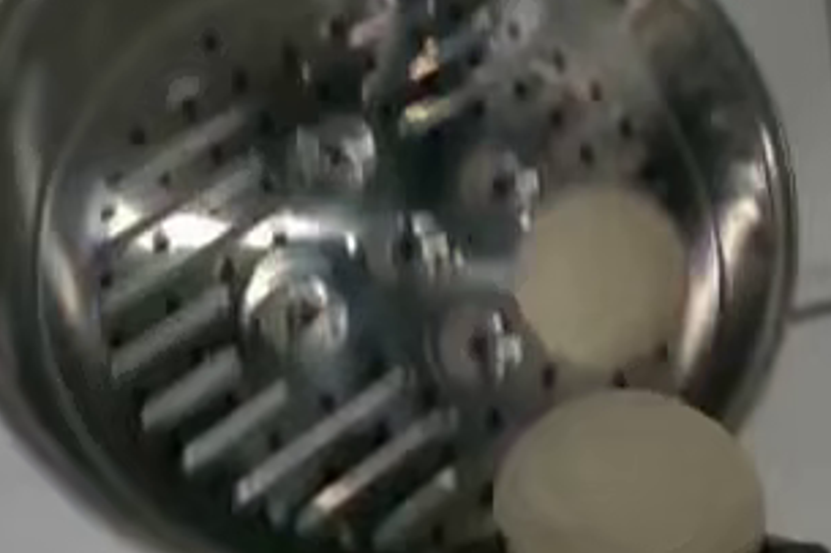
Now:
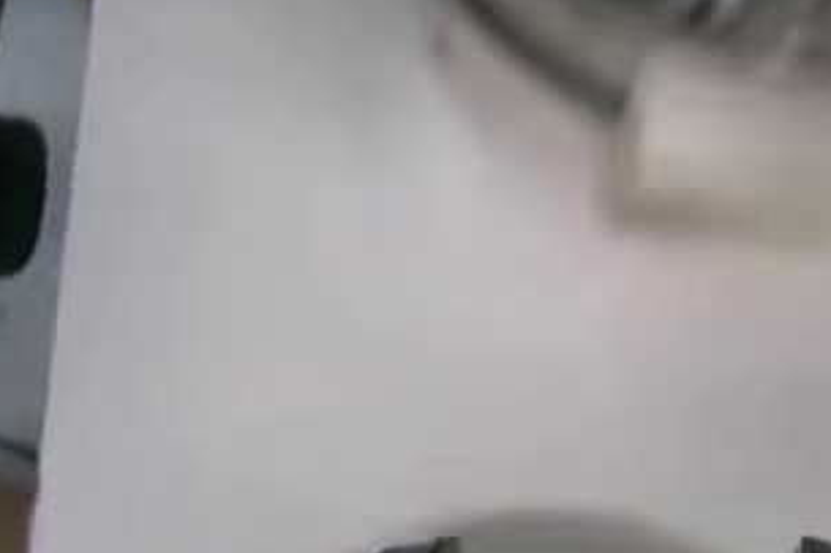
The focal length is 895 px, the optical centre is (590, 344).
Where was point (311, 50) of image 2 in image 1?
[9, 457]
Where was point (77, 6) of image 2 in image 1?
out of view
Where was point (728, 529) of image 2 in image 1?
out of view
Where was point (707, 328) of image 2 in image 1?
out of view
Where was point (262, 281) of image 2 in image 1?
out of view
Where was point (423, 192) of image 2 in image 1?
out of view
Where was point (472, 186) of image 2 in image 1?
out of view
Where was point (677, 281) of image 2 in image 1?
out of view
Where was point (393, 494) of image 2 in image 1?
out of view
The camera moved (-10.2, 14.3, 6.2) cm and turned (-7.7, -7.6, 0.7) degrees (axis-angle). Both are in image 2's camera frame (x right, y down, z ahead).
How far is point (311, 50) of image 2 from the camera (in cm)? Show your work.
In image 1: (9, 457)
Lens distortion: small
With the camera's turn undone = (9, 457) rotated by (7.7, 7.6, -0.7) degrees = (170, 338)
Disparity in y = 338 − 50 = 288 px
Pixels from centre = 338 − 344 = -6 px
Depth = (focal length × move down − pixels from centre × move ahead) / disparity = (895 × 14.3 − (-6) × 6.2) / 288 = (12798.5 − (-37.2)) / 288 = 12835.7 / 288 = 44.6 cm
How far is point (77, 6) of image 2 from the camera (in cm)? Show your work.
In image 1: out of view, so can't triangulate
Depth by eye ≈ 100.9 cm
